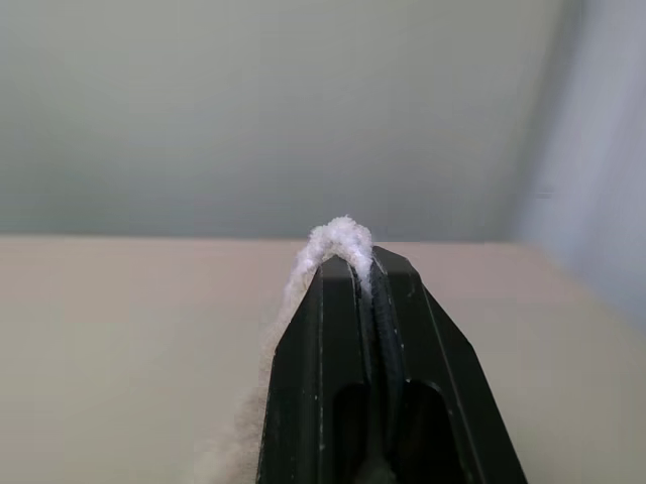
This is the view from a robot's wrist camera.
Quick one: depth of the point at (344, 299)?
2.8 inches
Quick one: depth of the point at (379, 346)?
2.8 inches
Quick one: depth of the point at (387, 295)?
2.9 inches
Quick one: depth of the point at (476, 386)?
2.4 inches
